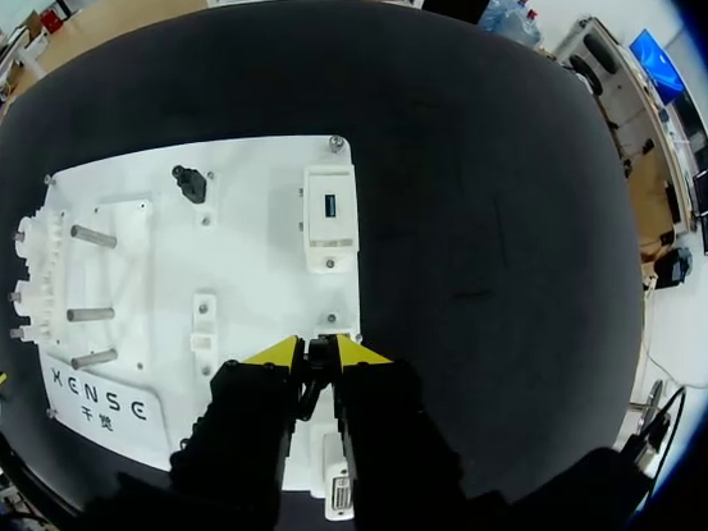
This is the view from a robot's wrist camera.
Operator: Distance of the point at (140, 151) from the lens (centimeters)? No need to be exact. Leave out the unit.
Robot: 15
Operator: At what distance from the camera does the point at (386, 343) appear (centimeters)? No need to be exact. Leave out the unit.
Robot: 16
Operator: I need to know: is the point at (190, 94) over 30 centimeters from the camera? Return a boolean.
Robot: false
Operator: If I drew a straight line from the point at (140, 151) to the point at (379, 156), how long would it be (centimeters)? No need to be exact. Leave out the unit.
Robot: 19
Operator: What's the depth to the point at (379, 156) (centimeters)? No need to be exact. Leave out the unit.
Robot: 17
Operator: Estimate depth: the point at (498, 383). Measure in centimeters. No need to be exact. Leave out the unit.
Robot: 17
